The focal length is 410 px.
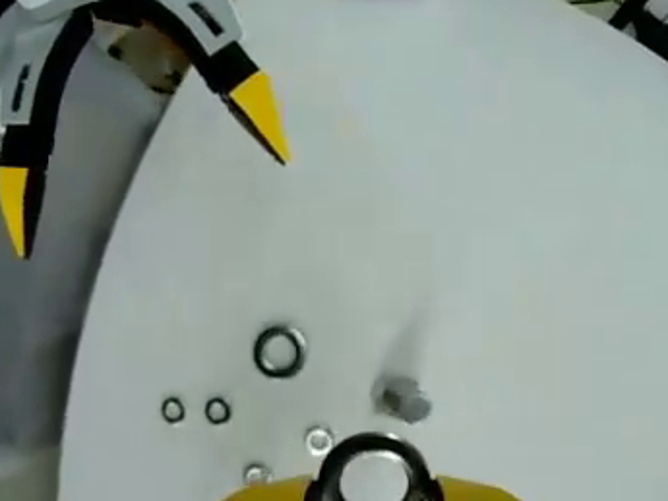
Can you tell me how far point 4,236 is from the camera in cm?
21.1

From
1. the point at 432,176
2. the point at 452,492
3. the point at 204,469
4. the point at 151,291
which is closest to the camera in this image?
the point at 452,492

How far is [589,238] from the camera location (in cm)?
28.6

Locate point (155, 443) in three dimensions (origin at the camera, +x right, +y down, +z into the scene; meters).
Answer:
(-0.128, 0.132, 0.246)

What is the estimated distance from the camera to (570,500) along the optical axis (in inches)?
9.33

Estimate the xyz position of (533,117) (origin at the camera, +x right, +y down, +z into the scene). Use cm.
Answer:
(16.7, -11.9, 30.9)

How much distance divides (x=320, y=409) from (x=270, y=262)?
4.09 inches

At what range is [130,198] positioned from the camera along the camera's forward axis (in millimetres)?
288

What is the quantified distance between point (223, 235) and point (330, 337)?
102mm

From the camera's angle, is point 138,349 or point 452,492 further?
point 138,349

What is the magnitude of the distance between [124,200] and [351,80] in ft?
0.655

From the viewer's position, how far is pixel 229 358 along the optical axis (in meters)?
0.261

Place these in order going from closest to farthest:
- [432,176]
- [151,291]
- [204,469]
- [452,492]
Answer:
[452,492] → [204,469] → [151,291] → [432,176]

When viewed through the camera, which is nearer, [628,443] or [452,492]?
[452,492]

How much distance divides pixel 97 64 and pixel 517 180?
32.6cm

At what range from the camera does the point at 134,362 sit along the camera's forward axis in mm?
260

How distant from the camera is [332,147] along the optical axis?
11.70 inches

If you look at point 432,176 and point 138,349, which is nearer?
point 138,349

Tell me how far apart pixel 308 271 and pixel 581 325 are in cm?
21.0

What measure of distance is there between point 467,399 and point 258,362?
14.4 centimetres

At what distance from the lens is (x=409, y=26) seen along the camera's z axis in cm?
32.9

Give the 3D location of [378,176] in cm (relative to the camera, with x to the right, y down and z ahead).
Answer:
(3.2, -5.3, 29.2)

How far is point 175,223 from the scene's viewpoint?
0.283 meters
